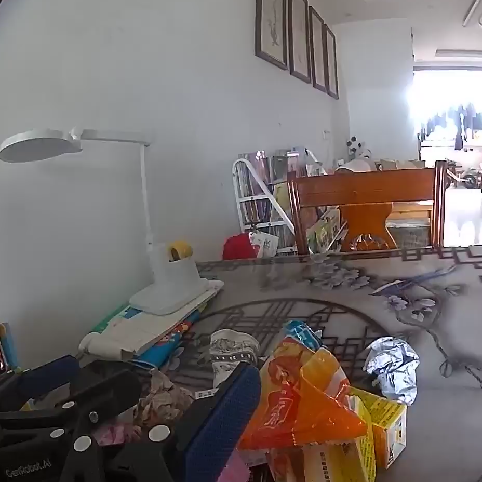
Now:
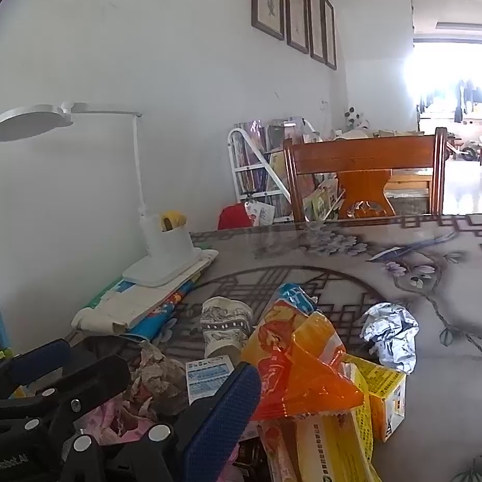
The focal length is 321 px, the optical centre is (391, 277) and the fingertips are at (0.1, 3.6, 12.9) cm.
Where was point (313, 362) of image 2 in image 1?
[319, 396]
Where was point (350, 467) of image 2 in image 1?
out of view
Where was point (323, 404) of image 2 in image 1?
[330, 434]
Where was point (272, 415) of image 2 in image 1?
[282, 444]
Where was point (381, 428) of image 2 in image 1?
[383, 456]
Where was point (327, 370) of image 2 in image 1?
[333, 403]
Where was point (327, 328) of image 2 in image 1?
[333, 363]
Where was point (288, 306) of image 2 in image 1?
[295, 343]
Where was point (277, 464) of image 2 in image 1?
out of view
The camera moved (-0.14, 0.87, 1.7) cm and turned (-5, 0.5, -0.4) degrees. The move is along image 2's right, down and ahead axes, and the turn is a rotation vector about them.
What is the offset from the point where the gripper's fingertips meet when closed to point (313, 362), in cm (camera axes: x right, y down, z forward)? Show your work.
Same point in image 1: (319, 396)
Lens distortion: small
Corrected for the turn = (319, 396) rotated by (5, -0.5, 0.4) degrees = (317, 365)
Shift in x = 317 - 313 = 4 px, too small to triangulate
Depth ≈ 18.4 cm
Right of the camera ≈ -4.7 cm
Down from the camera ≈ 5.1 cm
Offset = (right, down, depth) - fingertips = (-4.7, 5.1, 18.4) - (0.1, 3.6, 12.9) = (-4.8, 1.5, 5.5) cm
Between the fingers? no
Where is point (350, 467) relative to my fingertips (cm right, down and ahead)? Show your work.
Same point in image 1: out of view, so can't triangulate
Depth ≈ 17.2 cm
Right of the camera ≈ -2.5 cm
Down from the camera ≈ 11.7 cm
Offset = (right, down, depth) - fingertips = (-2.5, 11.7, 17.2) - (0.1, 3.6, 12.9) = (-2.6, 8.1, 4.3) cm
Between the fingers? no
